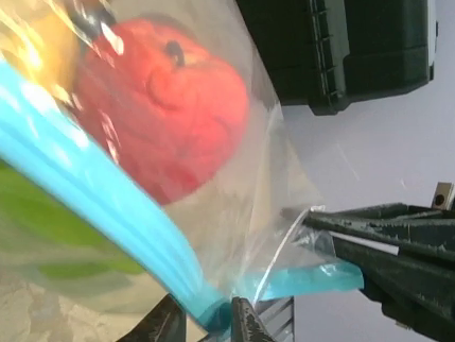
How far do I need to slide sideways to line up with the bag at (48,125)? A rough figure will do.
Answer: That's 0.03 metres left.
